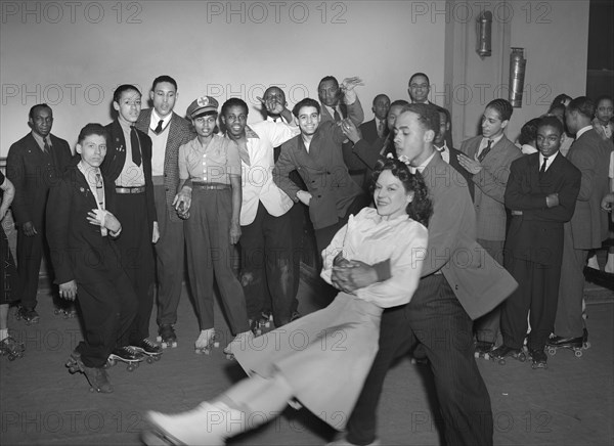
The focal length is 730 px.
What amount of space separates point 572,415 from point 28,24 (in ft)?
19.5

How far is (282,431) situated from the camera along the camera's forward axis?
371 centimetres

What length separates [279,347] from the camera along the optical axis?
2.98m

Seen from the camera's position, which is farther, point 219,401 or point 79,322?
point 79,322

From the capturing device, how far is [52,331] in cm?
549

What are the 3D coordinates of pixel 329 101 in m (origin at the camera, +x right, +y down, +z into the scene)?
(0.20, -1.09, 6.57)

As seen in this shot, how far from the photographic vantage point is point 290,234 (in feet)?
17.3

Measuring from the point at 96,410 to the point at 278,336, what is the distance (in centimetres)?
150

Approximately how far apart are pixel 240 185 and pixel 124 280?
1.04 m

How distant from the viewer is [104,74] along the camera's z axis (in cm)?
726

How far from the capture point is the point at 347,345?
299 cm

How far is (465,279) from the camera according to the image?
314cm

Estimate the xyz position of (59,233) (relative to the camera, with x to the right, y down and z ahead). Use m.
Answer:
(-1.39, 0.06, 4.10)

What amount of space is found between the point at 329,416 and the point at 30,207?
3.89 m

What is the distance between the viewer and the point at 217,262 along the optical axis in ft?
16.0

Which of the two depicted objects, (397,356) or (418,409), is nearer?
(397,356)

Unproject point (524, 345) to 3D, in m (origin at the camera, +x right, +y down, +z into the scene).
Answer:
(1.47, 0.83, 4.93)

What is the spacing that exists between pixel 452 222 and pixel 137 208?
2.35 m

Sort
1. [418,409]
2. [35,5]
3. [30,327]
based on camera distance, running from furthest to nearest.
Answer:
[35,5] → [30,327] → [418,409]

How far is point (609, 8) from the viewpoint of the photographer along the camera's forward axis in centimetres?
1059

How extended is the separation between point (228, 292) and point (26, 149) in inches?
87.3

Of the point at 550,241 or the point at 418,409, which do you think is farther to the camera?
the point at 550,241

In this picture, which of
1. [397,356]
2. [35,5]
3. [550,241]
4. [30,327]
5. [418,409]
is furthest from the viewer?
[35,5]
